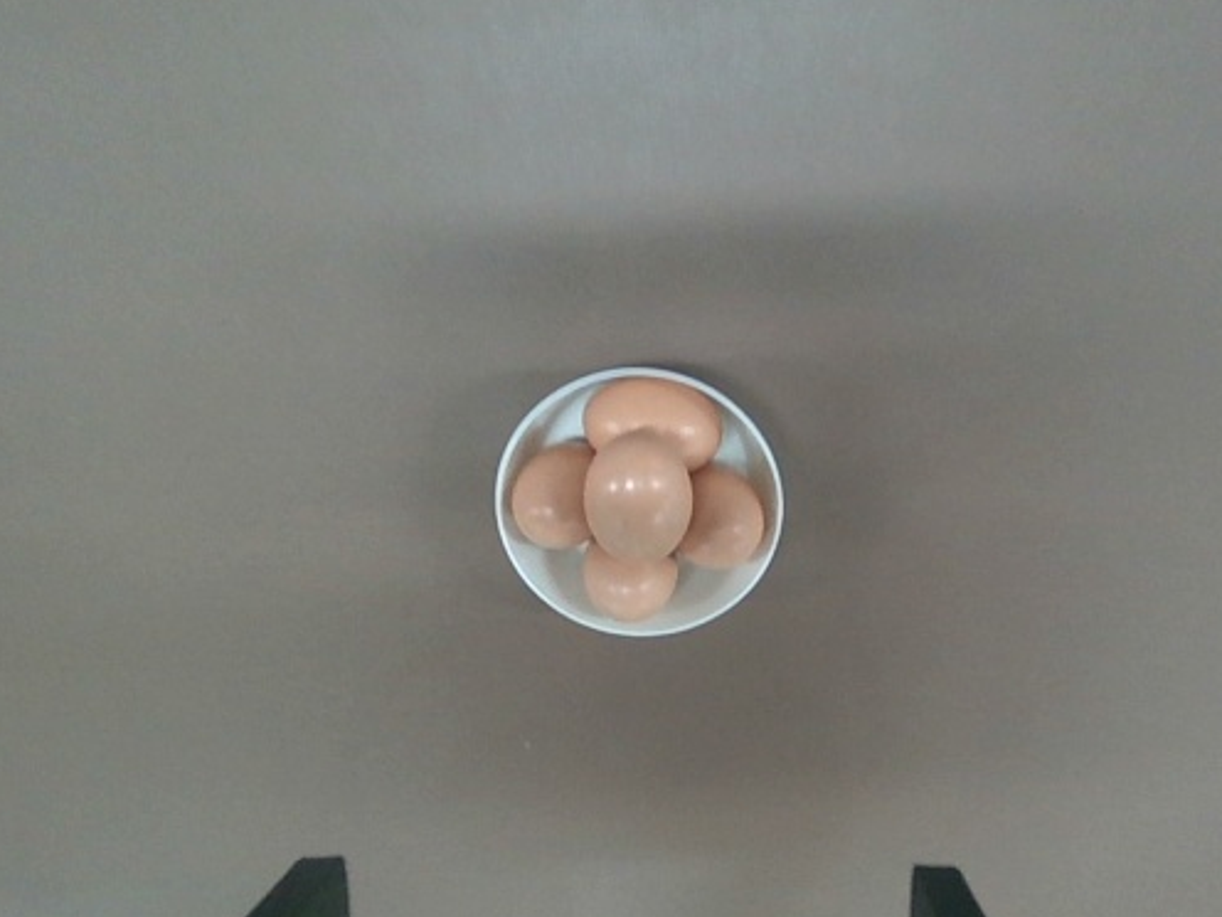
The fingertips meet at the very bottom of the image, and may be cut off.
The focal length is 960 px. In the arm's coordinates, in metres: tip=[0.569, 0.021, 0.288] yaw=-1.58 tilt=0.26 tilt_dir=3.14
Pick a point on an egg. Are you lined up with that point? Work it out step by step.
Egg: at (659, 405)
Spot straight below the gripper: (664, 482)
Error right in the image ≈ -0.002 m
Error up in the image ≈ 0.025 m
Image right, in the arm's axes = (cos(yaw), sin(yaw)) = (cos(-1.58), sin(-1.58)) = (-0.009, -1.000)
Image up, in the arm's axes = (-sin(yaw), cos(yaw)) = (1.000, -0.009)
Move = error right × image right + error up × image up = -0.002 × (-0.009, -1.000) + 0.025 × (1.000, -0.009) = (0.025, 0.002) m
New position = tip + move = (0.569, 0.021) + (0.025, 0.002) = (0.594, 0.023) m
Distance to move = √(0.025² + 0.002²) = 0.025 m
Lined up (within 0.02 m)? 0.025 ≥ 0.02, so no
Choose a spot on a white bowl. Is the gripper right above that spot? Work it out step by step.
White bowl: at (555, 573)
Spot straight below the gripper: (664, 482)
Error right in the image ≈ -0.050 m
Error up in the image ≈ -0.051 m
Image right, in the arm's axes = (cos(yaw), sin(yaw)) = (cos(-1.58), sin(-1.58)) = (-0.009, -1.000)
Image up, in the arm's axes = (-sin(yaw), cos(yaw)) = (1.000, -0.009)
Move = error right × image right + error up × image up = -0.050 × (-0.009, -1.000) + (-0.051) × (1.000, -0.009) = (-0.051, 0.050) m
New position = tip + move = (0.569, 0.021) + (-0.051, 0.050) = (0.518, 0.071) m
Distance to move = √((-0.051)² + 0.050²) = 0.071 m
Lined up (within 0.02 m)? 0.071 ≥ 0.02, so no
